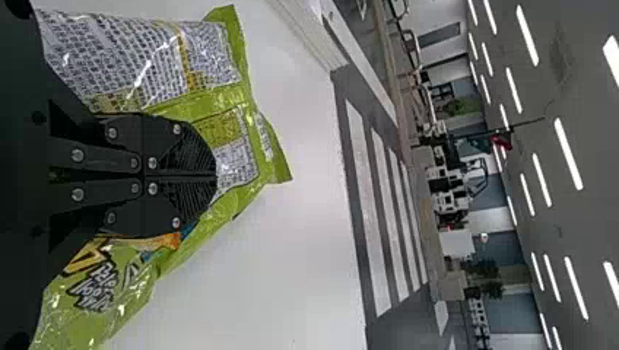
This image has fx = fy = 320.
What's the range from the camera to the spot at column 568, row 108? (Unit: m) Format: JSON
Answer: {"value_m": 4.9}
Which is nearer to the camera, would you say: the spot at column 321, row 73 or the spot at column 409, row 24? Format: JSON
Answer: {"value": "spot at column 321, row 73"}
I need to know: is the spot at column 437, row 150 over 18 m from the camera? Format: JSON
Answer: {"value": false}
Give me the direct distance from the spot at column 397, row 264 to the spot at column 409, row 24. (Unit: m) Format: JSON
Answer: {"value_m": 11.4}
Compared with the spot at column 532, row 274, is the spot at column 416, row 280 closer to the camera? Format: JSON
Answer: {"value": true}
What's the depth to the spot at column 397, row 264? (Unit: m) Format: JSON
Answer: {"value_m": 4.0}
